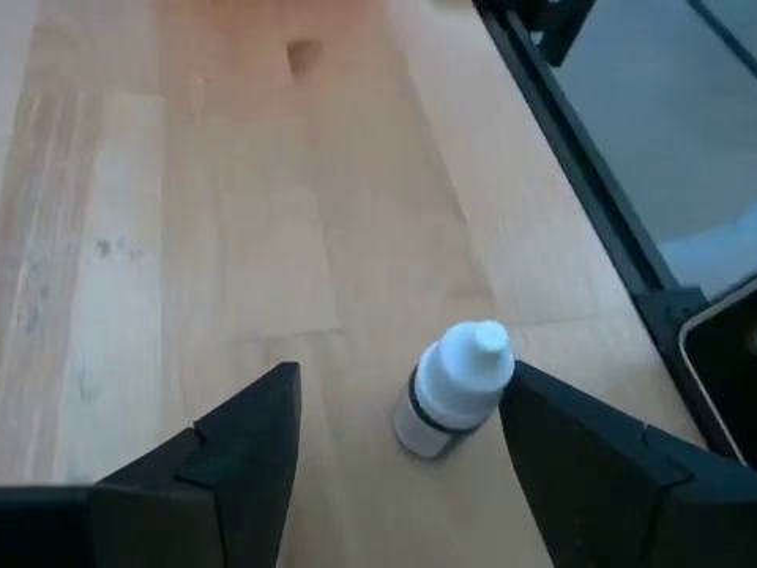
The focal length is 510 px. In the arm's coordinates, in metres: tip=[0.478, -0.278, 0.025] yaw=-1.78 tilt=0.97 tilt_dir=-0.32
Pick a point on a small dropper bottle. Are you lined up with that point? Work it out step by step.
Small dropper bottle: at (454, 387)
Where the gripper would land, going straight down: (378, 412)
Offset right in the picture ≈ 0.008 m
Offset up in the picture ≈ -0.007 m (measured parallel to the ground, though from here the point appears above the landing spot)
Picture right, in the arm's axes = (cos(yaw), sin(yaw)) = (cos(-1.78), sin(-1.78)) = (-0.208, -0.978)
Picture up, in the arm's axes = (-sin(yaw), cos(yaw)) = (0.978, -0.208)
Move = offset right · picture right + offset up · picture up = 0.008 · (-0.208, -0.978) + (-0.007) · (0.978, -0.208) = (-0.009, -0.006) m
Goal = tip + move = (0.478, -0.278) + (-0.009, -0.006) = (0.469, -0.284) m
Distance to move = √((-0.009)² + (-0.006)²) = 0.011 m
Lined up (within 0.02 m)? 0.011 < 0.02, so yes
